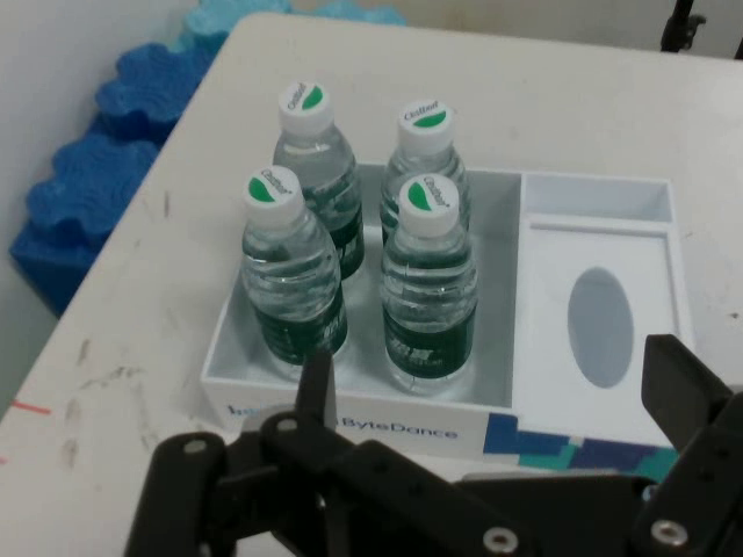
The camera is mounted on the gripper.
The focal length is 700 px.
The breadth of the white Cestbon cap seen at x=430, y=196 is about 3.0 centimetres.
